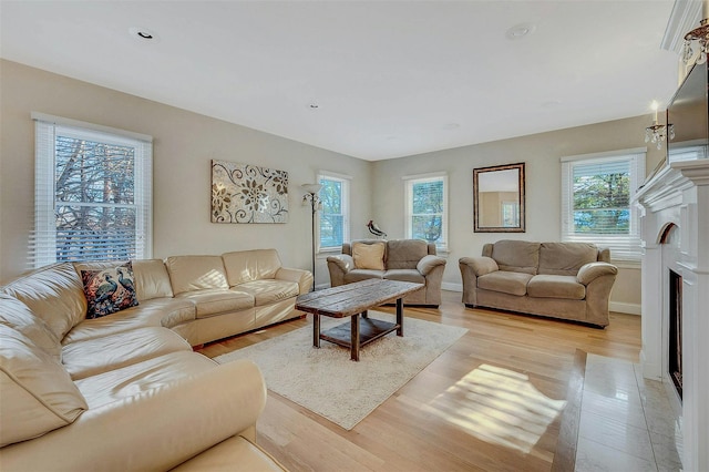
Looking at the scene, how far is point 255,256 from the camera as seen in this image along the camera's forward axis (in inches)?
160

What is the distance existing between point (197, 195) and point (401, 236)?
146 inches

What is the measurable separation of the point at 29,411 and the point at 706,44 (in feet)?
9.19

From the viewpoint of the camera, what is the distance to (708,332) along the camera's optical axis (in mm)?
1116

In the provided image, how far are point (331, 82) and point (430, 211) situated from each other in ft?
11.1

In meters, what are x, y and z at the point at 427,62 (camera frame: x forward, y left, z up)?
(2.59, -0.61, 1.45)

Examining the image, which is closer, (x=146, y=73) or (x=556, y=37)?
(x=556, y=37)

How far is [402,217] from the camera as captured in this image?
6.06m

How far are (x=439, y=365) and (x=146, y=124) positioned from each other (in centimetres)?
377

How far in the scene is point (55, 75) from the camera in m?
2.77

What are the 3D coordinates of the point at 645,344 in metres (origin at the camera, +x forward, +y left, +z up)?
(2.32, -2.18, -0.81)

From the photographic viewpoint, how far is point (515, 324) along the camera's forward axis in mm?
3561

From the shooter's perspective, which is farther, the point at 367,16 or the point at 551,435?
the point at 367,16

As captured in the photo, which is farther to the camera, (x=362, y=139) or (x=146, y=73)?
(x=362, y=139)

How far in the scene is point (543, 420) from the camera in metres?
1.80

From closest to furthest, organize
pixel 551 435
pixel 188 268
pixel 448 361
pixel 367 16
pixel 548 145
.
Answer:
pixel 551 435, pixel 367 16, pixel 448 361, pixel 188 268, pixel 548 145

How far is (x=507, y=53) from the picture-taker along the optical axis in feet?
8.08

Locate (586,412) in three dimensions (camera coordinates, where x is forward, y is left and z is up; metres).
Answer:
(1.89, -1.42, -1.08)

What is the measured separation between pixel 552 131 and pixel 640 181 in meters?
1.25

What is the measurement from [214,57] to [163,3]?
583mm

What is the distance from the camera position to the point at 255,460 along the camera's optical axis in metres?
0.93

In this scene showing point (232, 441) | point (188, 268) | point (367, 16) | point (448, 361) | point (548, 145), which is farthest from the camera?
point (548, 145)

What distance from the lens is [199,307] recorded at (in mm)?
2855
